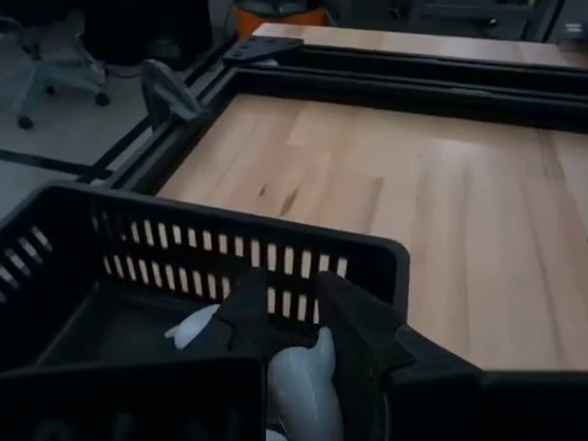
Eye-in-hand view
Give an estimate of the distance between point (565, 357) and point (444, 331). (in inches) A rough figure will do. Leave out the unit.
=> 2
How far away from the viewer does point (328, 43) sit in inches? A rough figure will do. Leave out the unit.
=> 16
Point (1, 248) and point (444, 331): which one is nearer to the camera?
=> point (1, 248)
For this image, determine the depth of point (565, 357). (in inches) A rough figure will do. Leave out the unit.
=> 6
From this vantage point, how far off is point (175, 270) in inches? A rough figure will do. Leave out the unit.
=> 7
